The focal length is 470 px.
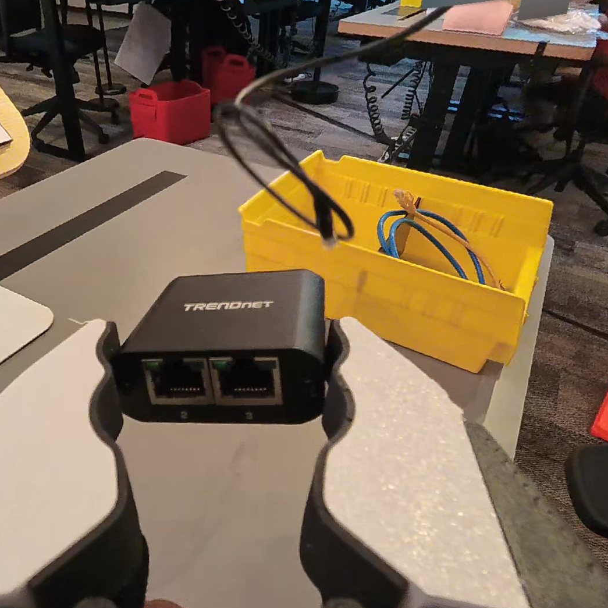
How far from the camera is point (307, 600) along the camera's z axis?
29.2 cm

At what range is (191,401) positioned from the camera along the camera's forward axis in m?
0.109

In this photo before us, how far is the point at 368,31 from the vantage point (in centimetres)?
173.4

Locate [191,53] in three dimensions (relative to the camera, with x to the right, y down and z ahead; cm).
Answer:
(-80.5, -168.0, 332.3)

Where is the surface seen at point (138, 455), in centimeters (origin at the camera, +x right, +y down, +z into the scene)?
(-13.8, 12.5, 35.8)

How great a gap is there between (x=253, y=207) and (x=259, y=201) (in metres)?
0.015

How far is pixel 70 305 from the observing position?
1.643ft

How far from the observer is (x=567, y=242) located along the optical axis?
2387mm

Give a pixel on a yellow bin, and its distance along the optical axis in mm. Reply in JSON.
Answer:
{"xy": [419, 285], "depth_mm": 459}

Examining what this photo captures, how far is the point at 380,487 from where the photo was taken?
0.250ft

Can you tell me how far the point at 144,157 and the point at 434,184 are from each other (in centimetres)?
53.2

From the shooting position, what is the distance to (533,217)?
59.8 cm

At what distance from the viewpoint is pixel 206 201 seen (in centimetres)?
74.9

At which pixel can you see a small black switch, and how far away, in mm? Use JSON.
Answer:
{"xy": [223, 345], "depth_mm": 106}
